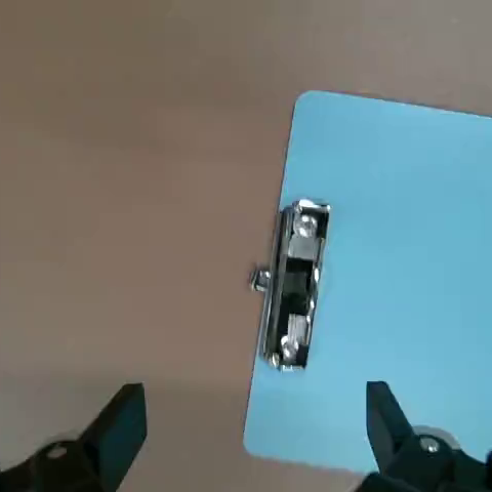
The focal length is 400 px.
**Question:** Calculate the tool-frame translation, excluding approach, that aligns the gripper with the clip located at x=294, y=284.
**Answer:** Right by 1.6 cm, up by 2.6 cm.

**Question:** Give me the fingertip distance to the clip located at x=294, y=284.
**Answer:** 7.7 cm.

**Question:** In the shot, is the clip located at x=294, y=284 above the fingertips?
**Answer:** Yes.

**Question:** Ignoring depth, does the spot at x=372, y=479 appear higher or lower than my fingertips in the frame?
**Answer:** Lower.

